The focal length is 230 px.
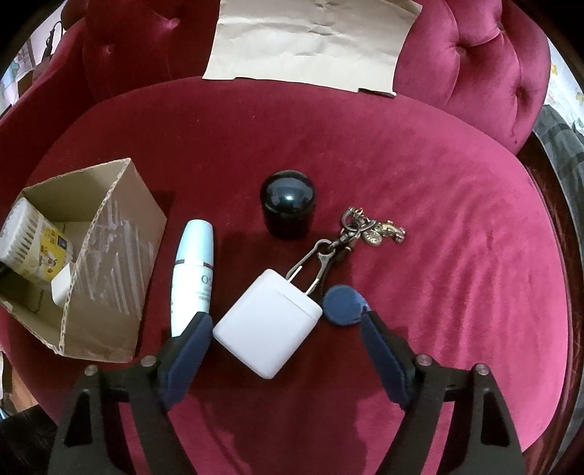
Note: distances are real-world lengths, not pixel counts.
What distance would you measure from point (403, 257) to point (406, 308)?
0.04 meters

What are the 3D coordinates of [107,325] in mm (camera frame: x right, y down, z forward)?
(-100, 40, 89)

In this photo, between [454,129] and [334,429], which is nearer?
[334,429]

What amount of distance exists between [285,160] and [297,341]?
0.15 metres

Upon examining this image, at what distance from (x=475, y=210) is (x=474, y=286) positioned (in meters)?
0.09

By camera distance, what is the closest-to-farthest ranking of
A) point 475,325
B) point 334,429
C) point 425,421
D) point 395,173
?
point 425,421 → point 334,429 → point 475,325 → point 395,173

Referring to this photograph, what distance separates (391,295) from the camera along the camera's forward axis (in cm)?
14.5

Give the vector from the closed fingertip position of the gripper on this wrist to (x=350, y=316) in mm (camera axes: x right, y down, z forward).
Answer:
(38, 4, 6)

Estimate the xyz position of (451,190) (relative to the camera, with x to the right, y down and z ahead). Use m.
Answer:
(0.173, -0.066, 0.187)

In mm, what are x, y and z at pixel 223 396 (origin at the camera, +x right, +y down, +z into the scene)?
(-41, 90, 116)

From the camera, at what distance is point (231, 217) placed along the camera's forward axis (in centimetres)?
16.5

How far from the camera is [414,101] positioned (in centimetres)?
26.9

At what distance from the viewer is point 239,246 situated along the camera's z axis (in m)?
0.16

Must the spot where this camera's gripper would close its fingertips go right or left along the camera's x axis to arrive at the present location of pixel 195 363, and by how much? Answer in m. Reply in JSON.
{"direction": "left", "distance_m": 0.043}

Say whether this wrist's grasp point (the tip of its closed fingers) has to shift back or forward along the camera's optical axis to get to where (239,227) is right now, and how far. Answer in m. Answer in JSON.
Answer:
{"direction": "forward", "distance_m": 0.032}

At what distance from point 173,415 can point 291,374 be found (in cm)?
8.7

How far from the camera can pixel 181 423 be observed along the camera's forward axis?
0.10 meters

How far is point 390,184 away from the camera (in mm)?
183

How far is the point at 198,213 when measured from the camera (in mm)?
166

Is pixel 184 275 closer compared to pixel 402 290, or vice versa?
pixel 184 275

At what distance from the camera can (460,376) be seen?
57mm

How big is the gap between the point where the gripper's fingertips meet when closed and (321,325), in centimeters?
2.4

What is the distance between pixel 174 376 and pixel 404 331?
0.14m

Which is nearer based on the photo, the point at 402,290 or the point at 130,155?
the point at 402,290

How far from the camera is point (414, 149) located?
0.21 metres

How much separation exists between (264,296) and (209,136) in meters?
0.18

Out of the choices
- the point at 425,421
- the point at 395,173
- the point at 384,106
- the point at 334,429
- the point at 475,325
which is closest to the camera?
the point at 425,421
